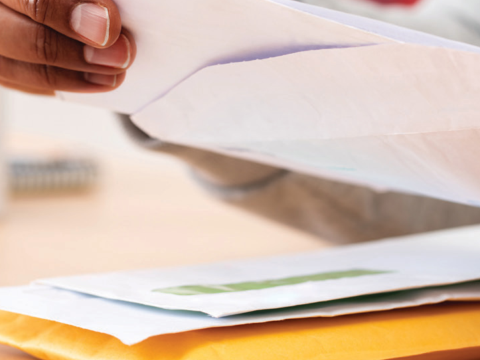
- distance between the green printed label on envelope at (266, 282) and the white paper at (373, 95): 9 cm
